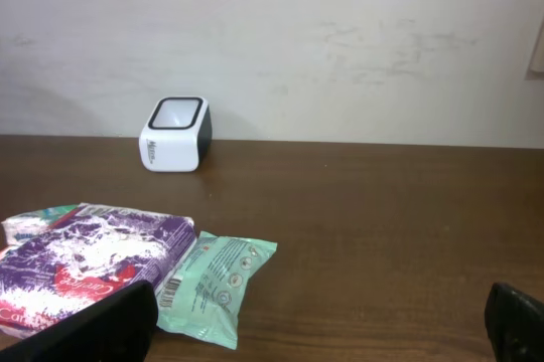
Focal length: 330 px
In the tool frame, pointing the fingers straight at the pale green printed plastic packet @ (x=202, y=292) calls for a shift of 9.2 centimetres to the left and 11.9 centimetres down.
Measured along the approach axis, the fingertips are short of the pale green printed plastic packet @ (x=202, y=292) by 12.7 centimetres.
